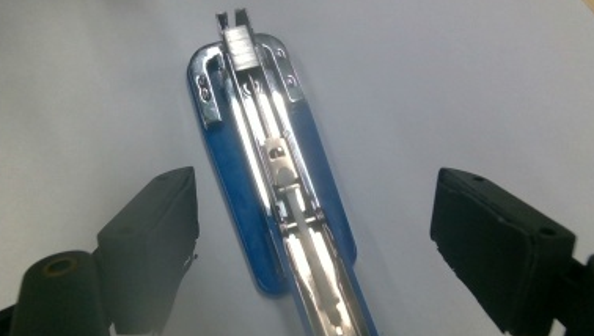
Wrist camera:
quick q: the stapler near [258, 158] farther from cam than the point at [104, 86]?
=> no
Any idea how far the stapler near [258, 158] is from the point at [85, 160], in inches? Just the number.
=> 3.6
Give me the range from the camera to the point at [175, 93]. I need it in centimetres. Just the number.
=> 18.6
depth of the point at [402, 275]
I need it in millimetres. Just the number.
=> 166
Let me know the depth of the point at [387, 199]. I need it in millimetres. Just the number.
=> 178
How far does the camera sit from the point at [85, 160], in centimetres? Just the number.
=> 16.8
